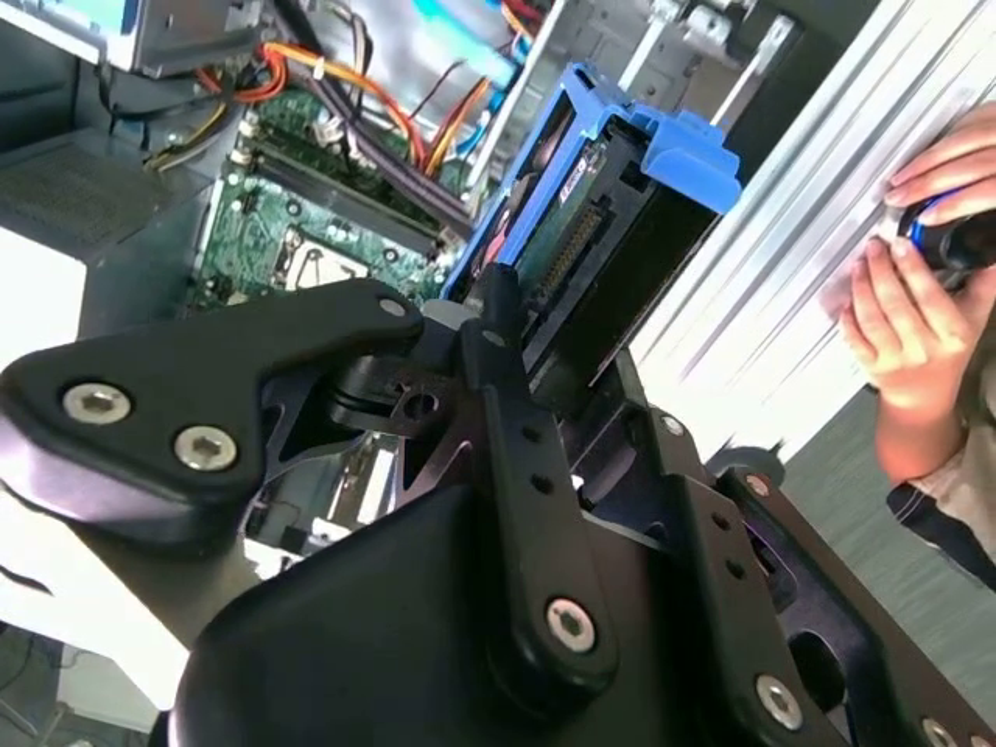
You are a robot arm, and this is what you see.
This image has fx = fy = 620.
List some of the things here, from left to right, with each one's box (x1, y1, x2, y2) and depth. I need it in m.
1. black cable bundle: [95, 62, 219, 151], 0.397 m
2. green circuit board: [188, 173, 445, 311], 0.446 m
3. orange cable: [265, 42, 425, 165], 0.306 m
4. black cable bundle: [272, 0, 473, 238], 0.352 m
5. orange cable: [426, 79, 489, 174], 0.346 m
6. green circuit board: [517, 140, 607, 305], 0.135 m

